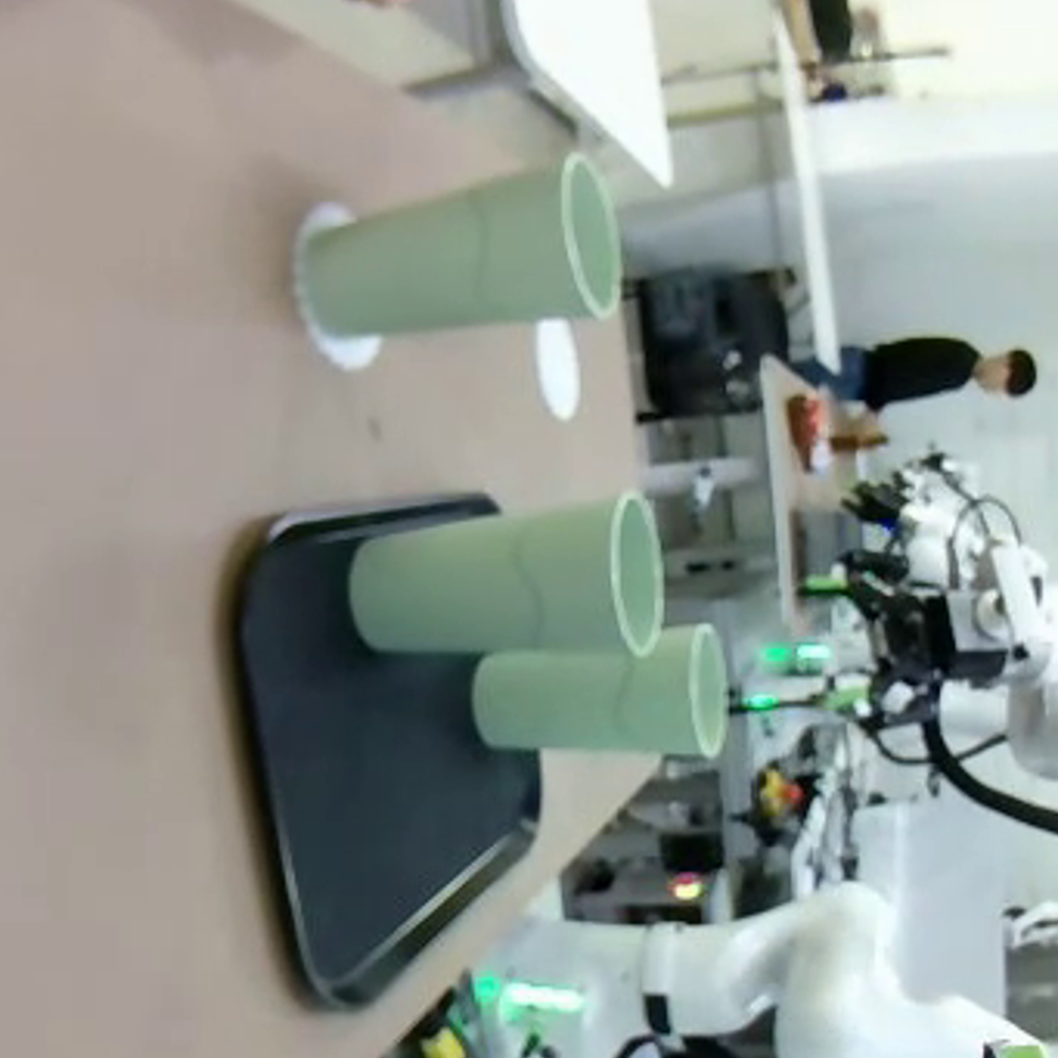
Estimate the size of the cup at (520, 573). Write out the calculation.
Real size ≈ 17.7 cm
Endpoints: (349, 573), (662, 573)
Apparent size = 662 - 349 = 313 px
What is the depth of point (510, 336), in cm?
86.7
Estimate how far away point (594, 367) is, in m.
1.071
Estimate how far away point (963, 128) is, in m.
3.454
